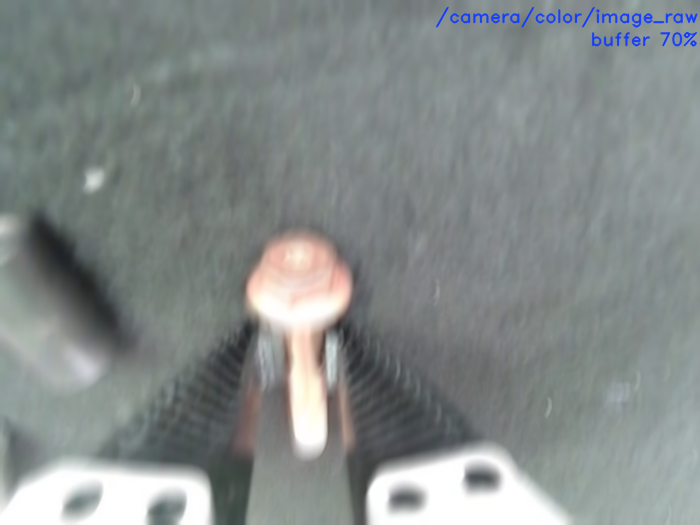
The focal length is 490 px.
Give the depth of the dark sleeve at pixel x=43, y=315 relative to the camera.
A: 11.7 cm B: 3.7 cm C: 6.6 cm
A
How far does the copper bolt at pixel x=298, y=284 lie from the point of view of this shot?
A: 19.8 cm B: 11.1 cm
B
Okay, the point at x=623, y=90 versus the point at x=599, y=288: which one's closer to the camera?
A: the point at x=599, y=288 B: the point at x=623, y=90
B
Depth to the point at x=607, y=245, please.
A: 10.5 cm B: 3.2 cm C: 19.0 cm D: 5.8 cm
A
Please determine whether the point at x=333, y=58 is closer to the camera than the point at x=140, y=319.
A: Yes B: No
A
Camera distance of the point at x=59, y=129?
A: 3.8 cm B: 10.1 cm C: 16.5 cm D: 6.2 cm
B
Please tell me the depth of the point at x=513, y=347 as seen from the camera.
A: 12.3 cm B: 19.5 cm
A
